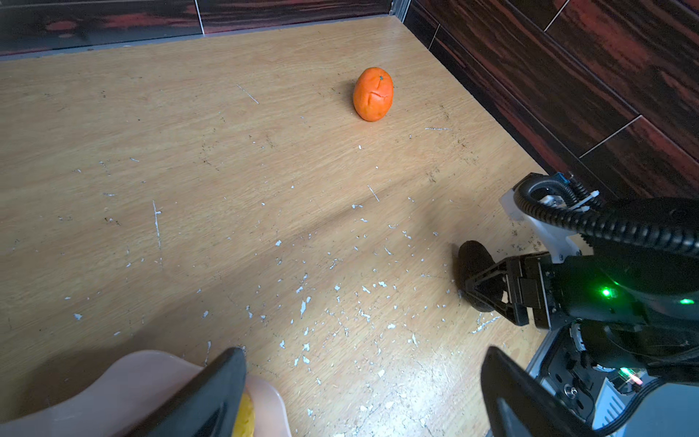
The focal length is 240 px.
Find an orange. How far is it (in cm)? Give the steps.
Location: (373, 94)
Edge pixels: (353, 94), (393, 94)
Size in pixels = 393 - 353 = 40 px
Physical size ≈ 6.8 cm
Depth = focal length · physical size / size in pixels = 240 · 6.8 / 40 = 40.8 cm
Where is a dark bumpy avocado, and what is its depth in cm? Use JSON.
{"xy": [473, 268], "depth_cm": 33.2}
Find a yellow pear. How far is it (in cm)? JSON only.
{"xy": [245, 416], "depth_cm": 17.0}
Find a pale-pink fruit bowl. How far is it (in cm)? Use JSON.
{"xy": [128, 382], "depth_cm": 17.7}
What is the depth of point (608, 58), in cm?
43.0
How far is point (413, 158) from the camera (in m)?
0.44
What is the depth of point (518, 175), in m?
0.51
